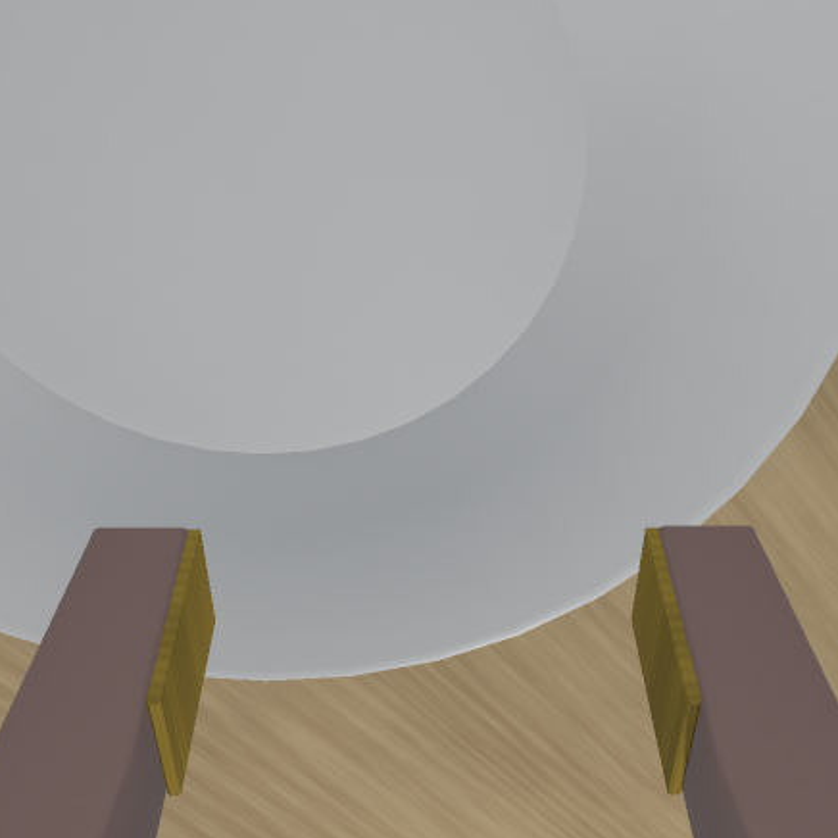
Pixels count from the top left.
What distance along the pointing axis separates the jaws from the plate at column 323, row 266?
9.4 cm
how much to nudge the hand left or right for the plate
Left: 1.6 cm
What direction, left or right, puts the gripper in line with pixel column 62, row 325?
Left
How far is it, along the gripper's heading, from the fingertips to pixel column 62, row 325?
9.3 cm
